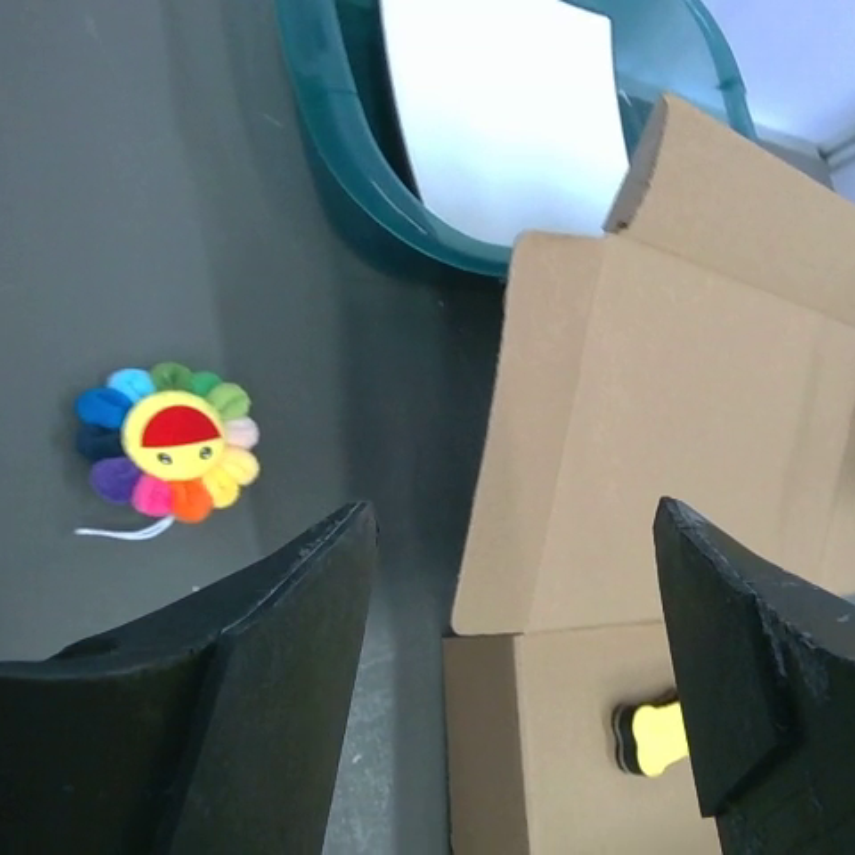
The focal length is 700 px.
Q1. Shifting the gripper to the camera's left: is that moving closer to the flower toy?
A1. Yes.

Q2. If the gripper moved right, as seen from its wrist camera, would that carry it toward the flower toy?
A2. No.

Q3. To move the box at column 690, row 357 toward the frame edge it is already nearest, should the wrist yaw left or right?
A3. Left.

